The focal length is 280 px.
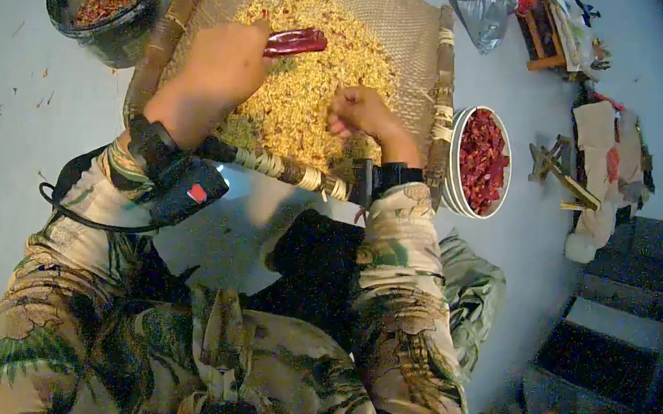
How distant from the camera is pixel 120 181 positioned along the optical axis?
180 mm

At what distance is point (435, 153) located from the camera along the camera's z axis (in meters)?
0.523

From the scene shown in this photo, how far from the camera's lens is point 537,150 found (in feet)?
4.684

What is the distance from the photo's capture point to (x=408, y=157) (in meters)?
0.367

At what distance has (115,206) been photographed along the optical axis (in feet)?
0.587

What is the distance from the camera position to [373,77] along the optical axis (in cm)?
51.4

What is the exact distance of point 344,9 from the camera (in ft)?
1.605

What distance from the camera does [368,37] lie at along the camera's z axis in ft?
1.708
